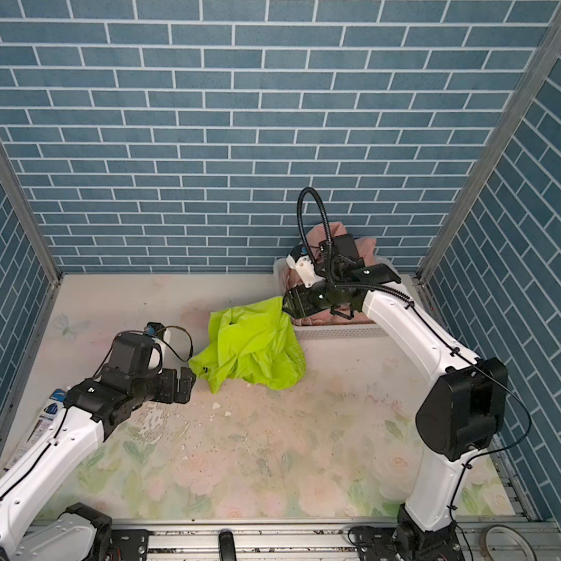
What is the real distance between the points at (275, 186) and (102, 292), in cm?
62.2
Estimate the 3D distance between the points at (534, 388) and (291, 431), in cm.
52.8
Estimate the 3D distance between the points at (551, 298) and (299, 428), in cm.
59.2
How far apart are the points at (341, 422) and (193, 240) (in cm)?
65.6
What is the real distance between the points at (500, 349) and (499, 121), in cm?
54.0
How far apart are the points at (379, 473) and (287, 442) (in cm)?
20.7
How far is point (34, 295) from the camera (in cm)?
118.5
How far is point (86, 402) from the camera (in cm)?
56.0
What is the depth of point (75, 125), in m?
0.919
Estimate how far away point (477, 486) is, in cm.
83.7
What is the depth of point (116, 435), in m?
0.911
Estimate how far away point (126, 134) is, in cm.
93.4
